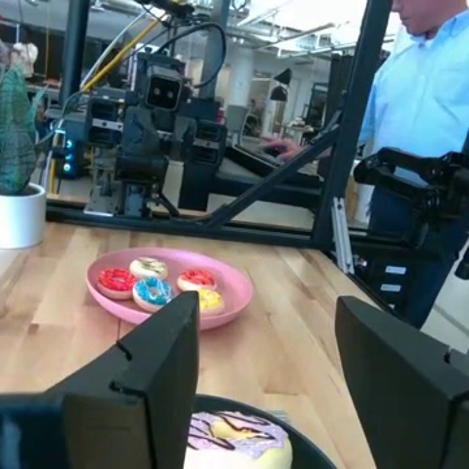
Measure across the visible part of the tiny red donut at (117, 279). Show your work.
Real span ≈ 3.9 cm
Opposite edges: (98, 280), (136, 280)
Span in the image = 136 - 98 = 38 px
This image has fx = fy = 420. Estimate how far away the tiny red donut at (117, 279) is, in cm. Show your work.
Depth = focal length × real span / span in the image = 420 × 3.9 / 38 = 43.1 cm
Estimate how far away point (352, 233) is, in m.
0.783
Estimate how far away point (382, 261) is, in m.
0.769
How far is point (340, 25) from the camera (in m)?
3.397
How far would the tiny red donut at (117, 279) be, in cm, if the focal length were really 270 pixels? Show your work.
Depth = focal length × real span / span in the image = 270 × 3.9 / 38 = 27.7 cm
